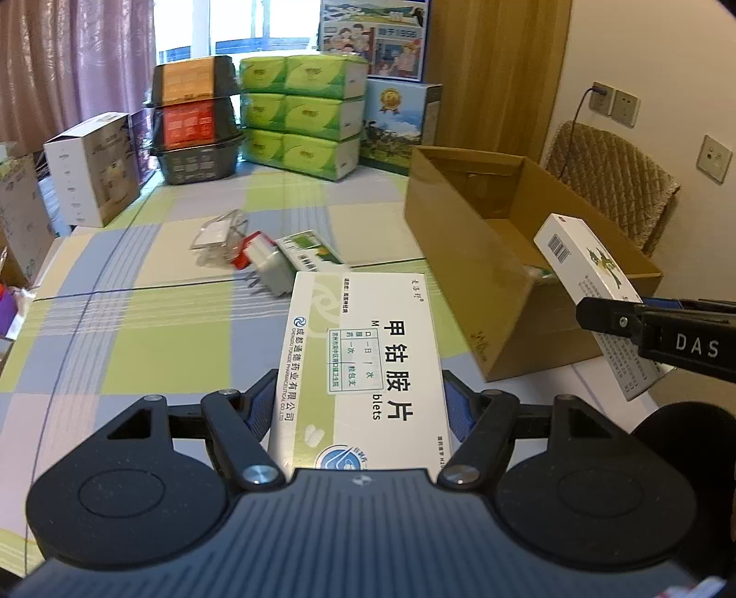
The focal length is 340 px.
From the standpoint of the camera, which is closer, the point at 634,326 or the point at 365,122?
the point at 634,326

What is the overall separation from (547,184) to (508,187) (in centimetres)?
8.7

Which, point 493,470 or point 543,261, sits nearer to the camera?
point 493,470

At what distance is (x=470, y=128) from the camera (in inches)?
33.08

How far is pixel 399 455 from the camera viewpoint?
0.377ft

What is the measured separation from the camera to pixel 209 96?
521 millimetres

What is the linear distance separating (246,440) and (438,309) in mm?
354

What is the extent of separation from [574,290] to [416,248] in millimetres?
329

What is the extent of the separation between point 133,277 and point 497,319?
45.7cm

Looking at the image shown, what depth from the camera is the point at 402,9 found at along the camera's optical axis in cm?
51.2

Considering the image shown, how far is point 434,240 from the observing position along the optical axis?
43.6 centimetres

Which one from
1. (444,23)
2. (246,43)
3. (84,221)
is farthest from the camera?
(246,43)

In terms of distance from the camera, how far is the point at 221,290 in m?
0.40

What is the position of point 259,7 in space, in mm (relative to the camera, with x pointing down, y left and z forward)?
(-1836, 659, 1568)

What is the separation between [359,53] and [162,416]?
0.74 metres

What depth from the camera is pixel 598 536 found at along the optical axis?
0.117 ft

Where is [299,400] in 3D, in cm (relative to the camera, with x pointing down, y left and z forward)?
(4.2, 2.4, 12.8)

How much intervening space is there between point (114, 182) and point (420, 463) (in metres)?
0.66

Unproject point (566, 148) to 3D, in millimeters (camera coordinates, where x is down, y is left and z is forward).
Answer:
(-409, -577, 789)

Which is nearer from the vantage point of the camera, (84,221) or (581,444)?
(581,444)

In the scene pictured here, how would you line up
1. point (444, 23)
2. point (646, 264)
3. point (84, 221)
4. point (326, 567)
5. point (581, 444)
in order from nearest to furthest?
point (326, 567) < point (581, 444) < point (646, 264) < point (84, 221) < point (444, 23)

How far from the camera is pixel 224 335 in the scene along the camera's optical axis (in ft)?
1.15

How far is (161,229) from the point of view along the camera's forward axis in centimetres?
49.6
